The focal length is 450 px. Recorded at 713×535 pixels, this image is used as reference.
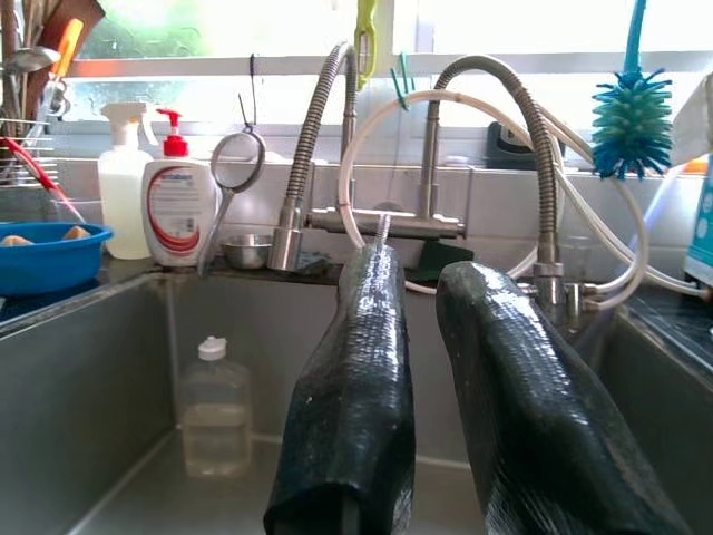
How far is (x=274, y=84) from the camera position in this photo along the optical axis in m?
0.589

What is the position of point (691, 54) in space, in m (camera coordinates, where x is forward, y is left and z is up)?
(0.463, -0.349, 0.212)

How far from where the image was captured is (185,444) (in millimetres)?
517

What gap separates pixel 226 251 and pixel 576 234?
403 mm

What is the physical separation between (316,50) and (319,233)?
0.258 metres

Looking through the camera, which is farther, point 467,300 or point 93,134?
point 93,134

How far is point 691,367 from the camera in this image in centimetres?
31.7

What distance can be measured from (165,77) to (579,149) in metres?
0.522

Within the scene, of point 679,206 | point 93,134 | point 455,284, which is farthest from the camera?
point 93,134

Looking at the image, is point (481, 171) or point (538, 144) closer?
point (538, 144)

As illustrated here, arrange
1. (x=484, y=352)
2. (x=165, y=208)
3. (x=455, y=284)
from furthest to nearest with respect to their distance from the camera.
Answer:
(x=165, y=208) → (x=455, y=284) → (x=484, y=352)

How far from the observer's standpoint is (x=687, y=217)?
18.29 inches

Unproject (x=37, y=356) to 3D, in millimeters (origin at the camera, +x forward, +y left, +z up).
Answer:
(384, 275, -84)

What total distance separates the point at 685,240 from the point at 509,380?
524mm

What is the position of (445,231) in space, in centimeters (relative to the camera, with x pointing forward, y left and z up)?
(49.8, -9.9, 3.1)

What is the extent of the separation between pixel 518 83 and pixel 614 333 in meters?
0.259

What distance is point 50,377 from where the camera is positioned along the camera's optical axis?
399 millimetres

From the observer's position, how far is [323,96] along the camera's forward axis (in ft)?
1.211

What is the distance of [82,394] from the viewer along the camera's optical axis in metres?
0.439

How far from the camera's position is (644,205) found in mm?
473

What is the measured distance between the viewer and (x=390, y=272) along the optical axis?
0.090 meters

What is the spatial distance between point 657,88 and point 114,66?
25.15 inches
